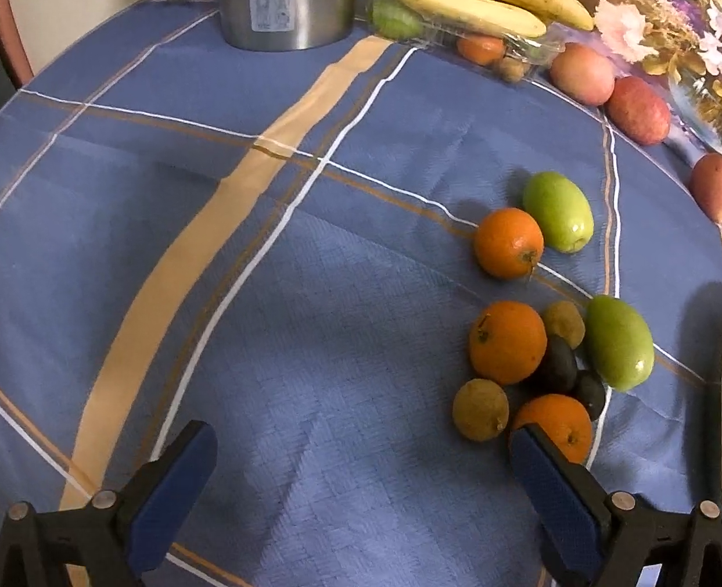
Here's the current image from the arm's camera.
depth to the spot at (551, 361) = 14.1 cm
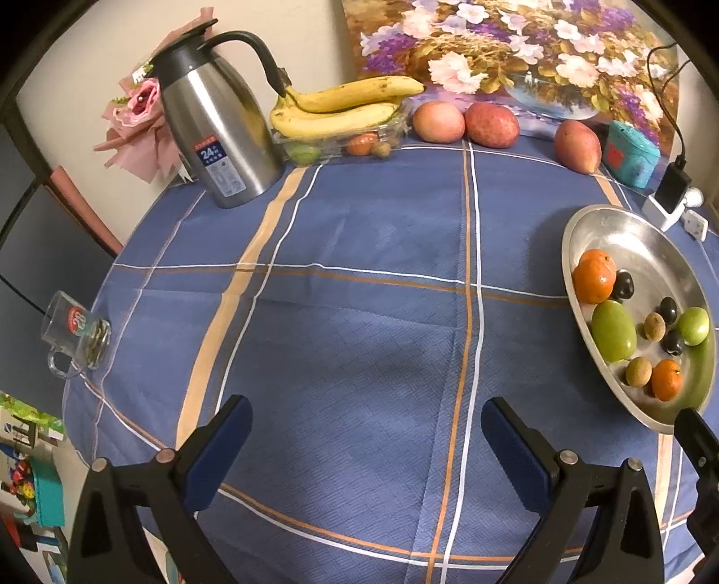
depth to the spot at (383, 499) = 15.2 cm
